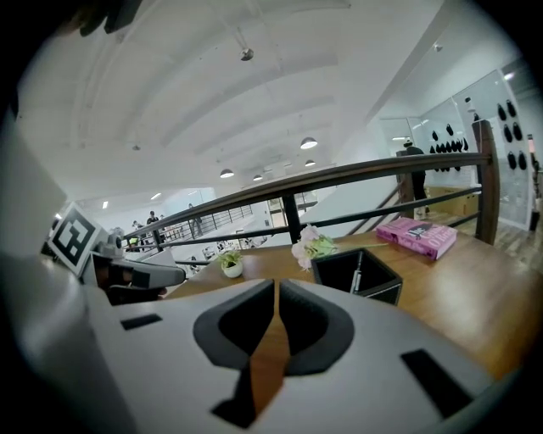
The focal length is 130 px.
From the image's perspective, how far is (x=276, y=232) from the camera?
0.642m

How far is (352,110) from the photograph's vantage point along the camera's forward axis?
2.275 m

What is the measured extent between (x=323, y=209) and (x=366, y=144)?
2.336 m

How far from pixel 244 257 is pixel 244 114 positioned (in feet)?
13.432

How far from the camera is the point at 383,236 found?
364 mm

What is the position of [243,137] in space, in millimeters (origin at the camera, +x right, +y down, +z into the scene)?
(-1167, -2811, 4072)

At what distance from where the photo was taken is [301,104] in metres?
3.019

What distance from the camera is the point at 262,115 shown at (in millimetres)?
3248

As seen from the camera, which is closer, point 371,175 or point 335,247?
point 335,247

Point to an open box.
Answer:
(356, 272)

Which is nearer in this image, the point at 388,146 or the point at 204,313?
the point at 204,313

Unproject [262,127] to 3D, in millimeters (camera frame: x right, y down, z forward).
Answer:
(-475, -3014, 3813)

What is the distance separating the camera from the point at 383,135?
2.175 m

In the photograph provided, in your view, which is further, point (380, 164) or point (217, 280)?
point (380, 164)

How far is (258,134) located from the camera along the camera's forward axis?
402.4 cm

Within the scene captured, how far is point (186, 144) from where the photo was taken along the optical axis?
3374 millimetres

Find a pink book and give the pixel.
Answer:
(416,236)

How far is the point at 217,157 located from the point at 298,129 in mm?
3332
